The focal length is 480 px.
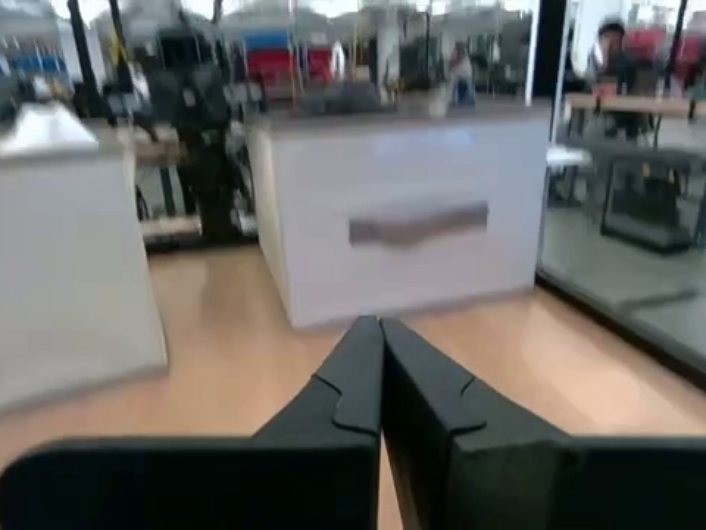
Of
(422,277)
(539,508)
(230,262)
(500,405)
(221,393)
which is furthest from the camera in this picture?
(230,262)

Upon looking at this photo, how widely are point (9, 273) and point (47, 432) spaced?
0.13m

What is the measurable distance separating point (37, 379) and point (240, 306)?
22.7 centimetres

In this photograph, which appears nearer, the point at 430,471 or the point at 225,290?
the point at 430,471

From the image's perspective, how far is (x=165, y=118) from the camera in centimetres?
52.9

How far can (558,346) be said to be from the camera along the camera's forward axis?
18.27 inches

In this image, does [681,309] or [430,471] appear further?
[681,309]

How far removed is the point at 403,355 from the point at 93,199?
355mm

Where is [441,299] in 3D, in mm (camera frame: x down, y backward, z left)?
(39, -538, -99)

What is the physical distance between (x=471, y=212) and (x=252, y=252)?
37.0 cm

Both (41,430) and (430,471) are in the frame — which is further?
(41,430)

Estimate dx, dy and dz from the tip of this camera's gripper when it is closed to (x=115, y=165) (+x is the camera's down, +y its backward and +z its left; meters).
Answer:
(-0.095, -0.251, 0.191)

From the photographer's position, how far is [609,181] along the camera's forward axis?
3658 mm

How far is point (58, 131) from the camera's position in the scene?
40.8 cm

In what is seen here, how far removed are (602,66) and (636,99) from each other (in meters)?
0.99

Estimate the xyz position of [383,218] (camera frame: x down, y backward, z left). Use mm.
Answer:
(-46, -478, -30)

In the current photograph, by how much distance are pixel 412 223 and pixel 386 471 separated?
0.813ft

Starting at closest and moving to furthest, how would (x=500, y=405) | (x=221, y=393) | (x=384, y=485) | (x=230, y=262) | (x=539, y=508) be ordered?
(x=539, y=508)
(x=500, y=405)
(x=384, y=485)
(x=221, y=393)
(x=230, y=262)

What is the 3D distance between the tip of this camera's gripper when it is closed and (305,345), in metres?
0.38

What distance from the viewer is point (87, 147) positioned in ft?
1.15

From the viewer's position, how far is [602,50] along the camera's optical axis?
14.748 feet

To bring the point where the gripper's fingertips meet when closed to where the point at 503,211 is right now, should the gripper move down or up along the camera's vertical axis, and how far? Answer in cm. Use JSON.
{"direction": "up", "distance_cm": 7.6}

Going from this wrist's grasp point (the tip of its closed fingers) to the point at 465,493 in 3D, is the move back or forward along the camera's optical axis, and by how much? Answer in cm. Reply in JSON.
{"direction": "back", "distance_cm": 5.2}

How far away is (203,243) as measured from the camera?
0.75 metres

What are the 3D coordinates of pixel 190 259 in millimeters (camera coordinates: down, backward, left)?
(-8, -724, 252)

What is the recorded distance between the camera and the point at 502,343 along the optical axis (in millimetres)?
473

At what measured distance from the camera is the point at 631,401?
15.23 inches
